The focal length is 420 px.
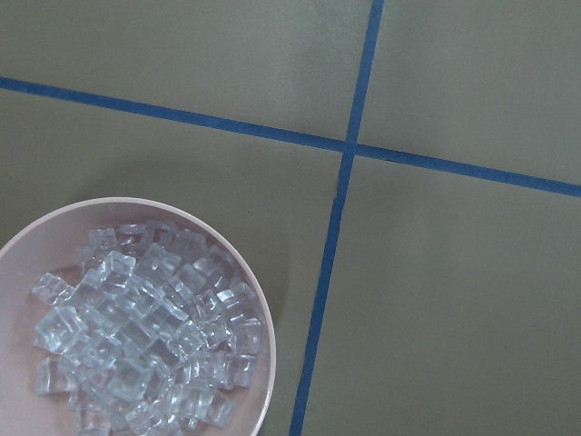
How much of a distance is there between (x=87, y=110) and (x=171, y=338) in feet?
0.696

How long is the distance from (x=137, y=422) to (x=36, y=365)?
0.087 meters

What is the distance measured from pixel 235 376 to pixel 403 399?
0.488ft

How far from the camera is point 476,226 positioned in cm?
35.9

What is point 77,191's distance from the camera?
0.364 meters

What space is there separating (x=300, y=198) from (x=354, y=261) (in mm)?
71

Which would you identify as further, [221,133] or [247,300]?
[221,133]

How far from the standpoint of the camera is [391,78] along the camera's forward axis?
1.193ft

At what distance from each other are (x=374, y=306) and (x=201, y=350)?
0.148 meters

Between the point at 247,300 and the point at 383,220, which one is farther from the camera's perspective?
the point at 383,220

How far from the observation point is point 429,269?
35.9 centimetres

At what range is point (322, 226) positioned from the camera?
36.1 cm

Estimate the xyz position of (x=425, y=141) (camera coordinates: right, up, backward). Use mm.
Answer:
(115, 65, -362)

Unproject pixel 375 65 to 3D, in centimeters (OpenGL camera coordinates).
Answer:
(7.3, 13.1, -36.4)

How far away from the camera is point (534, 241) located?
0.359 metres

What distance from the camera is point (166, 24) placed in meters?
0.368

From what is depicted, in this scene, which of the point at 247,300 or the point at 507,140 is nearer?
the point at 247,300

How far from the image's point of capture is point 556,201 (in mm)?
359

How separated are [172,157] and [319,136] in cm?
12.8

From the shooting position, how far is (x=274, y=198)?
1.187 feet

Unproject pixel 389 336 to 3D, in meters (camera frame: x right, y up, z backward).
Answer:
(0.084, -0.102, -0.357)
